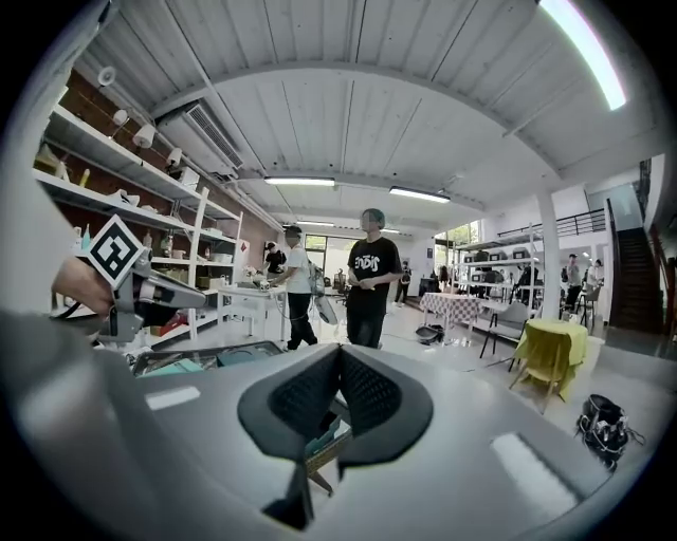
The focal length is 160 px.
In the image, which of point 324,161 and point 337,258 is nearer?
point 324,161

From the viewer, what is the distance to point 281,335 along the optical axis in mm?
2063

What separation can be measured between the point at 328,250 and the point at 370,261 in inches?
148.15

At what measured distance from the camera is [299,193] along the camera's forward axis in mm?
3630

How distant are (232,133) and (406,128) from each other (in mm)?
2385

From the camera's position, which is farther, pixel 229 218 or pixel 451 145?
pixel 229 218

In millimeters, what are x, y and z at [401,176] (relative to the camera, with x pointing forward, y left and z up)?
(2599, -1075, 1638)

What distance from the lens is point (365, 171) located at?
2.60 meters

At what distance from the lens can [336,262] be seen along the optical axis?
16.499ft

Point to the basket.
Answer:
(179, 366)

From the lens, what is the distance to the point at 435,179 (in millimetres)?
2462

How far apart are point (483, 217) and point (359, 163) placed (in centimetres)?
344.7

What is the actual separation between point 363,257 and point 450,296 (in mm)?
2050

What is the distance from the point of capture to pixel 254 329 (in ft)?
7.40

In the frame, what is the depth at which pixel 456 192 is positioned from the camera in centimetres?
272.6

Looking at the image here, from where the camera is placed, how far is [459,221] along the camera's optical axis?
3.81 metres

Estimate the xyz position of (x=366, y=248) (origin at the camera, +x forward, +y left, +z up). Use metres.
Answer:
(1.389, -0.211, 0.155)

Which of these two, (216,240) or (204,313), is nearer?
(204,313)
